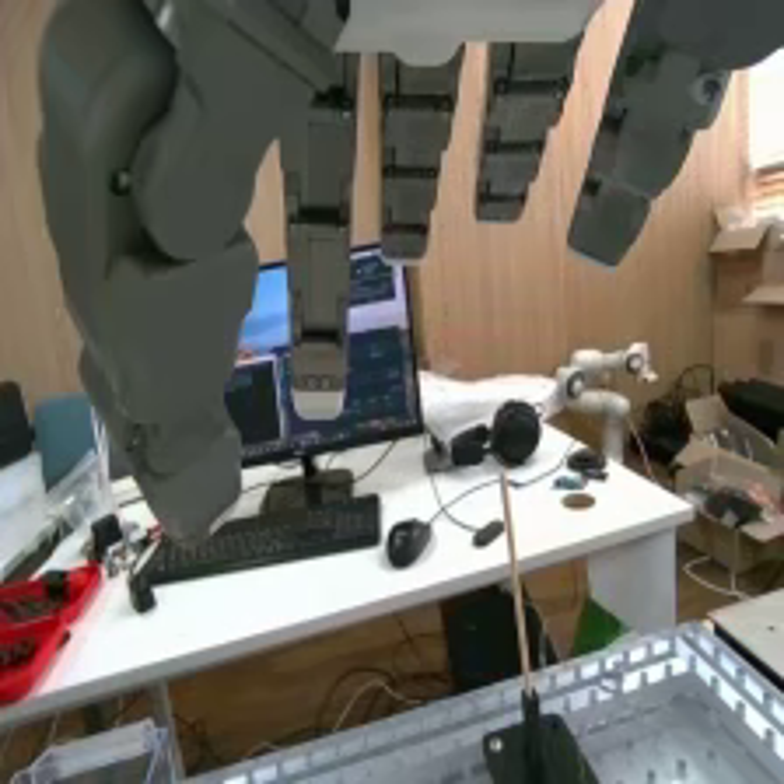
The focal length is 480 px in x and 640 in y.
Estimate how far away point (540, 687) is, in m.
0.425
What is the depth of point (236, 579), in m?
0.801
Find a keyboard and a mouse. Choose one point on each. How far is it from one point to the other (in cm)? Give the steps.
Keyboard: pixel (292, 533), depth ≈ 88.6 cm
Mouse: pixel (407, 544), depth ≈ 76.8 cm
Gap in the image plane ≈ 21.1 cm
Depth gap = 88.6 - 76.8 = 11.8 cm
Distance = √(gap in the image plane² + depth gap²) = √(21.1² + 11.8²) = 24.2 cm
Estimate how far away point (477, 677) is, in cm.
94.9
